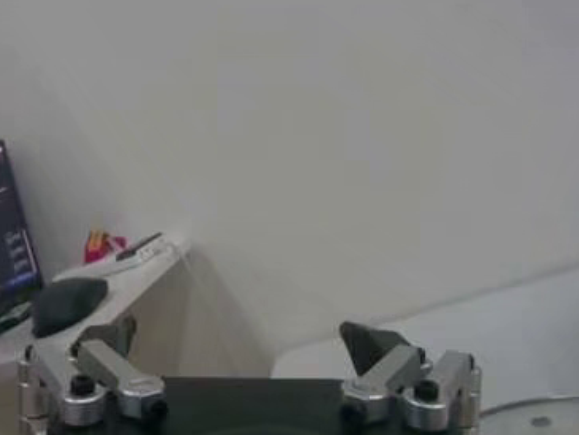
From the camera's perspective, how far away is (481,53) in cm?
63.8

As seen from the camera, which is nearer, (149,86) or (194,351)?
(149,86)

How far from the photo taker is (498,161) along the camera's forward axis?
664mm

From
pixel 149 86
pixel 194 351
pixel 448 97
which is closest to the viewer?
pixel 448 97

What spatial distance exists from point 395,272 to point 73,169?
49.1cm

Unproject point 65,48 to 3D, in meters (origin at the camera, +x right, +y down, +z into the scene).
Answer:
(-0.328, -0.247, 0.720)

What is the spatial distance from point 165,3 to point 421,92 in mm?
354

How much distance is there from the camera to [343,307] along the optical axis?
741mm

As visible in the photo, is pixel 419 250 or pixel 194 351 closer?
pixel 419 250

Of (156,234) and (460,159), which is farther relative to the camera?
(156,234)

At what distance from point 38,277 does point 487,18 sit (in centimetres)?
70.8

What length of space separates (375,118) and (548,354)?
0.32 metres

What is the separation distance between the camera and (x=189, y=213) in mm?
746

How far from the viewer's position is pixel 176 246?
28.30 inches

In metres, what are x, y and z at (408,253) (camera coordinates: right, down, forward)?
(0.152, 0.046, 0.709)

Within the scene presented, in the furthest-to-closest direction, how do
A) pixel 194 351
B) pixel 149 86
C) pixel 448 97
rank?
pixel 194 351, pixel 149 86, pixel 448 97

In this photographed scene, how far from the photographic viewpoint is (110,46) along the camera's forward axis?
0.71m

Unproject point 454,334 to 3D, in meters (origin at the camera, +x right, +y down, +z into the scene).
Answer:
(0.186, 0.133, 0.631)

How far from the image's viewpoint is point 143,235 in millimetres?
766

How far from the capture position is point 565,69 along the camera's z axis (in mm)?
628

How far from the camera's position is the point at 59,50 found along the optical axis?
0.72m

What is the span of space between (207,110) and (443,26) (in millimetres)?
313

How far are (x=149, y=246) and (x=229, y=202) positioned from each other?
129 millimetres
